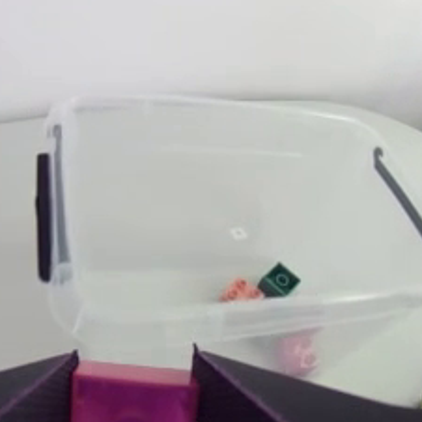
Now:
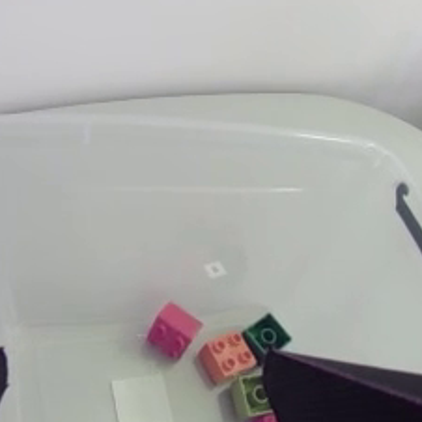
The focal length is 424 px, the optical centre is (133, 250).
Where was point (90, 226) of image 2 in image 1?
[146, 180]
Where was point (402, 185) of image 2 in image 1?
[377, 149]
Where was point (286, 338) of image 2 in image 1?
[296, 281]
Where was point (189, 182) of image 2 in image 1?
[217, 146]
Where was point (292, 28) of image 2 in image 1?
[299, 43]
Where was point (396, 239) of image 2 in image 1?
[377, 191]
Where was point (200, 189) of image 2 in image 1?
[225, 153]
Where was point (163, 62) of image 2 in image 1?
[190, 74]
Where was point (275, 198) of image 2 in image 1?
[281, 162]
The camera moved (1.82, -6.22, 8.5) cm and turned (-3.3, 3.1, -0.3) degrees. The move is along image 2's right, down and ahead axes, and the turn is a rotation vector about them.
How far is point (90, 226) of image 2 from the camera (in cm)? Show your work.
Match in image 1: (146, 180)
Lens distortion: small
With the camera's turn undone = (146, 180) rotated by (3.3, -3.1, 0.3) degrees = (123, 155)
Disparity in y = 155 - 226 = -71 px
Pixels from centre = 155 - 250 = -95 px
Depth = (focal length × move down - pixels from centre × move ahead) / disparity = (424 × (-6.22) - (-95) × 8.5) / (-71) = (-2637.28 - (-807.5)) / (-71) = -1829.78 / (-71) = 25.8 cm
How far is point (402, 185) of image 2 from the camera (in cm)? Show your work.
Match in image 1: (377, 149)
Lens distortion: too large to triangulate
Depth ≈ 24.2 cm
